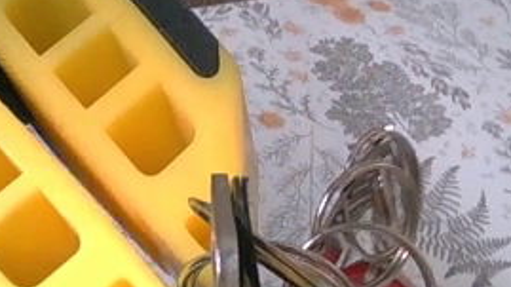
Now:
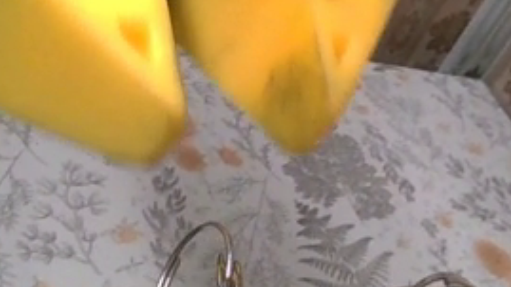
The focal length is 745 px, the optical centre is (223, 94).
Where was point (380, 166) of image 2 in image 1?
[428, 82]
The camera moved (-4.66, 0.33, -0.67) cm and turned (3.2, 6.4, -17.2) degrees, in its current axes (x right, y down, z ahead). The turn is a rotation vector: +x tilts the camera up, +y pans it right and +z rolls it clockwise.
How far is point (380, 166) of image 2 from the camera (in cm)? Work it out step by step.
In image 1: (428, 82)
Lens distortion: small
Without the rotation = (428, 82) rotated by (-3.2, -6.4, 17.2) degrees = (331, 171)
Disparity in x = 331 − 380 = -49 px
Pixels from centre = 331 − 223 = 108 px
Depth = (focal length × move right − pixels from centre × move ahead) / disparity = (745 × (-4.66) − 108 × (-0.67)) / (-49) = (-3471.7 − (-72.36)) / (-49) = -3399.34 / (-49) = 69.4 cm
